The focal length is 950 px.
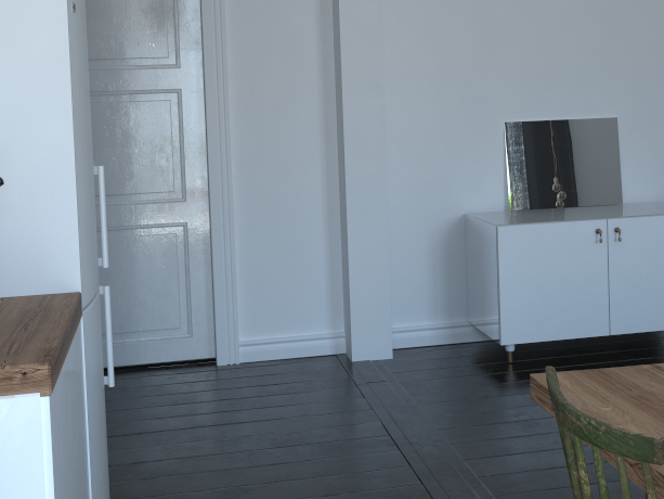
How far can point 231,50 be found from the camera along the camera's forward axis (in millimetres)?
5033

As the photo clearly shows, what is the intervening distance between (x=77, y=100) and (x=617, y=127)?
357cm

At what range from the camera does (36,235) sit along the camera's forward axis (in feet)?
9.24

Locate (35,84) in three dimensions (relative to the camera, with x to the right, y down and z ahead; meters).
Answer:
(-0.86, -0.48, 2.75)

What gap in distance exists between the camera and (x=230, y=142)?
508 cm

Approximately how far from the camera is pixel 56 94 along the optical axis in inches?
109

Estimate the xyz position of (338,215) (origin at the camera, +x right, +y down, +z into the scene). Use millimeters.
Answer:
(36, -190, 5269)

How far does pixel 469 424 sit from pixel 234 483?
1079 millimetres

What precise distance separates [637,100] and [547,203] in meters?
0.83

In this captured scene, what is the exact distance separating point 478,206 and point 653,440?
3799mm

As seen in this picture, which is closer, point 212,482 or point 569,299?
point 212,482

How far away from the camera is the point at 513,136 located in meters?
5.36

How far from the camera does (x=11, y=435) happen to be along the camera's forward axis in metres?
2.11

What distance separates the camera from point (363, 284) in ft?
16.9

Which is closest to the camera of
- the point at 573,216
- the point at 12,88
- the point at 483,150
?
the point at 12,88

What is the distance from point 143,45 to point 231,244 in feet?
3.80

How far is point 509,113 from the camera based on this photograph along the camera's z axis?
17.6 ft

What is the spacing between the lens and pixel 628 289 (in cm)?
503

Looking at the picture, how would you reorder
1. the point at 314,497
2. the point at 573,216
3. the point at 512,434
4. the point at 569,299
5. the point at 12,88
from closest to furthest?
1. the point at 12,88
2. the point at 314,497
3. the point at 512,434
4. the point at 569,299
5. the point at 573,216

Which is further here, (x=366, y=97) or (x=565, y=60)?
(x=565, y=60)

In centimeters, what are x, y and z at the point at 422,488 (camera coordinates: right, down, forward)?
(33, 85, 356)

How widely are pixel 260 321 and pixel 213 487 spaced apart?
5.57 ft
